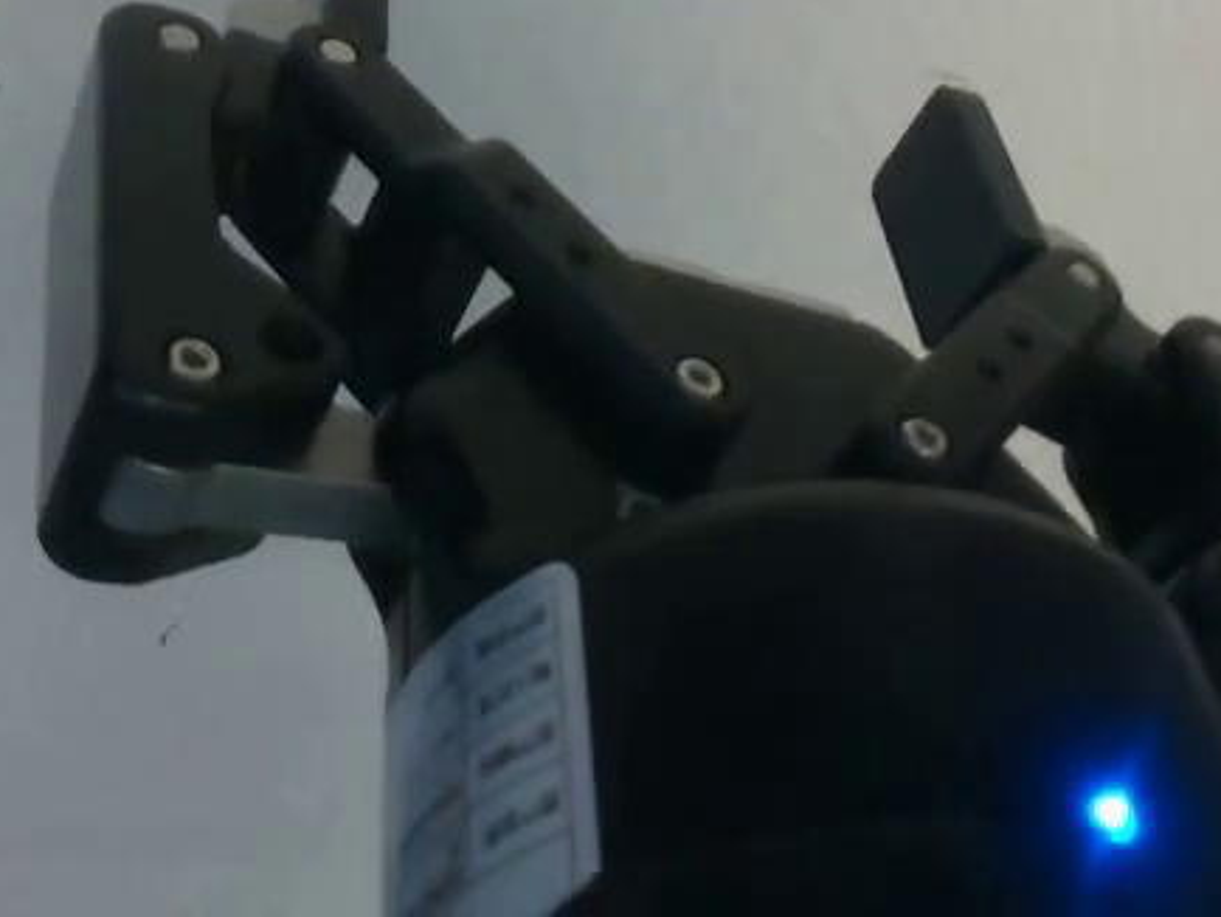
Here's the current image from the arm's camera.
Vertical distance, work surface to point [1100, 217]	0.0 centimetres
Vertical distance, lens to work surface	38.3 centimetres
